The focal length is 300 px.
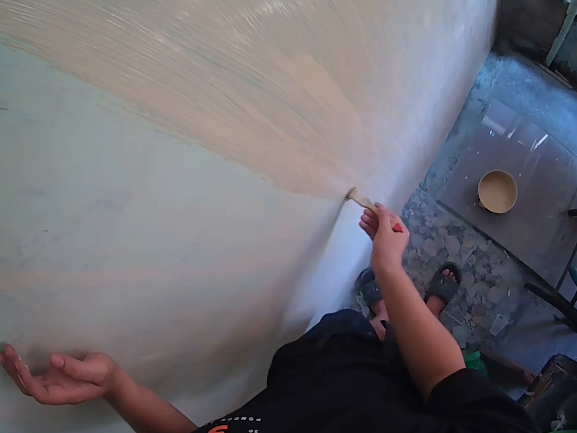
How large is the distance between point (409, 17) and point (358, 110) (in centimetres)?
20.3

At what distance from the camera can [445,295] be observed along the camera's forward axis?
1148 mm

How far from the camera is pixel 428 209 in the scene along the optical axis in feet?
4.178

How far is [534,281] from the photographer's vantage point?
3.278 ft

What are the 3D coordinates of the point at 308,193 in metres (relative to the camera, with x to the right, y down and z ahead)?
(0.031, -0.037, 0.467)

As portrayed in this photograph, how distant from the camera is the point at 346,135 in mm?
457

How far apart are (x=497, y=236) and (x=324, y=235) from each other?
1.004 metres

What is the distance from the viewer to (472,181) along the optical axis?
3.893ft

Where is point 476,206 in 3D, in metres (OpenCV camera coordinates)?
(0.868, -0.048, 1.159)

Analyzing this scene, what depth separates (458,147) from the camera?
1.217 m

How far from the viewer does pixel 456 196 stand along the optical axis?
120.6cm

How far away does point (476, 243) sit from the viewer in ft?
3.804

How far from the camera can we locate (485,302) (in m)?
1.118

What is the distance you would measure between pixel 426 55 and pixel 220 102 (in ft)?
1.714

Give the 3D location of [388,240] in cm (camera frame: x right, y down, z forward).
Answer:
(18.1, 4.2, 51.1)
